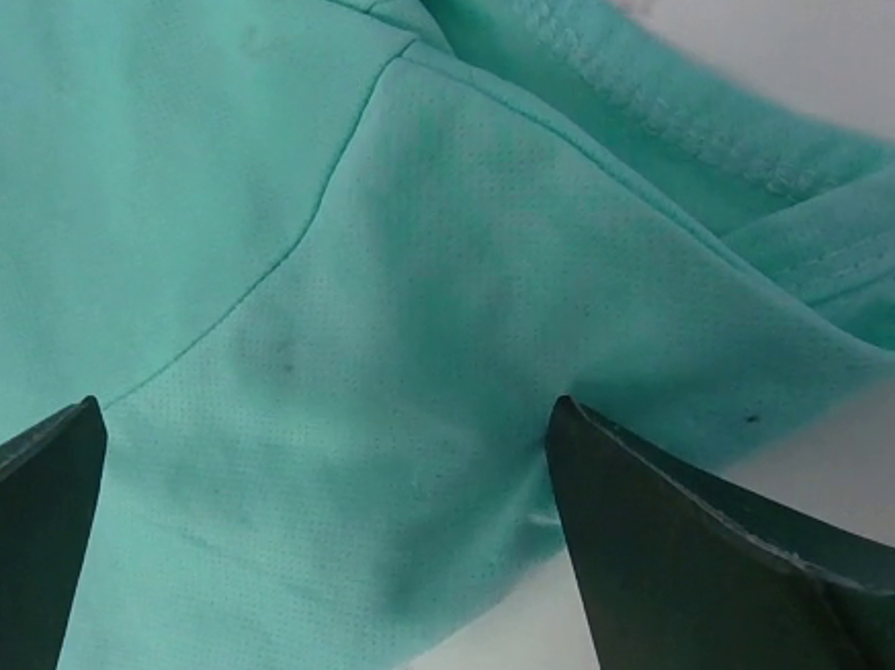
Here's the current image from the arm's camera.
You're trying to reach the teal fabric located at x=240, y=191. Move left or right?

left

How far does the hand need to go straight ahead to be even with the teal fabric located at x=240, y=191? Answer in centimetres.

about 5.2 cm

